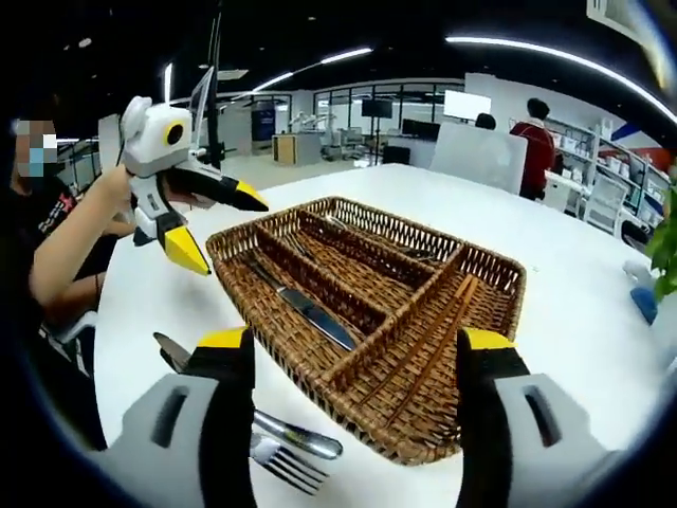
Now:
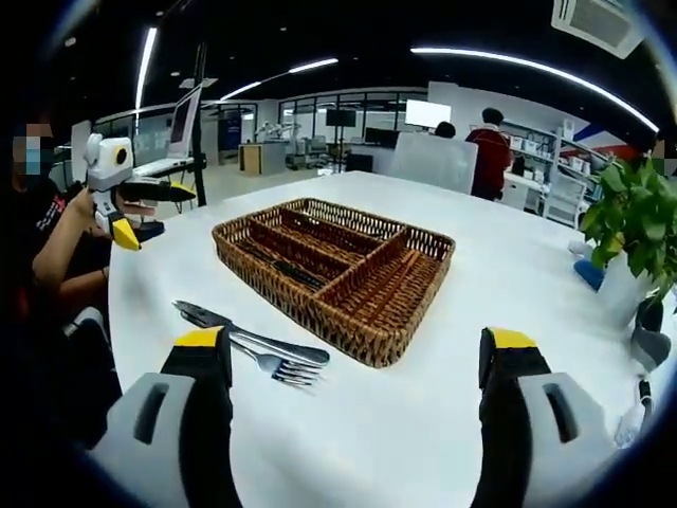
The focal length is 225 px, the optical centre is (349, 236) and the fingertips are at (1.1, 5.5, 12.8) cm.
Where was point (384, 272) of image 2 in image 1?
[432, 312]
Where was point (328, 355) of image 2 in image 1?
[341, 446]
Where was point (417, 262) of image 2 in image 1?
[475, 296]
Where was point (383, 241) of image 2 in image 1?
[434, 270]
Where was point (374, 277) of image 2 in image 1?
[419, 322]
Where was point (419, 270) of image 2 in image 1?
[477, 308]
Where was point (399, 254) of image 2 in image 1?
[451, 282]
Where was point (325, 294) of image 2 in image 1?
[343, 369]
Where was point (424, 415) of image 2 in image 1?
out of view
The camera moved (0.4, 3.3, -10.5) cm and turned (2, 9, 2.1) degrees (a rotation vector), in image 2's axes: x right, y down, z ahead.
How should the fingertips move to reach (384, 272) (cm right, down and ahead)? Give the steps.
In image 1: (432, 312)
Lens distortion: too large to triangulate
Depth by eye ≈ 33.6 cm
Right of the camera = (x - centre x) * depth / focal length = (384 - 349) * 33.6 / 225 = 5.2 cm
Down from the camera = (y - centre y) * depth / focal length = (272 - 236) * 33.6 / 225 = 5.4 cm
From the fingertips = (right, down, depth) - fingertips = (5.2, 5.4, 33.6) - (1.1, 5.5, 12.8) = (4.1, -0.1, 20.8) cm
Between the fingers? no
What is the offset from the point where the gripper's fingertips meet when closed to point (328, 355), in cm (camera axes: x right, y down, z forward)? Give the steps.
In image 1: (341, 446)
Lens distortion: too large to triangulate
Depth by eye ≈ 20.2 cm
Right of the camera ≈ -2.1 cm
Down from the camera ≈ 11.9 cm
From the fingertips = (right, down, depth) - fingertips = (-2.1, 11.9, 20.2) - (1.1, 5.5, 12.8) = (-3.2, 6.4, 7.4) cm
Between the fingers? no
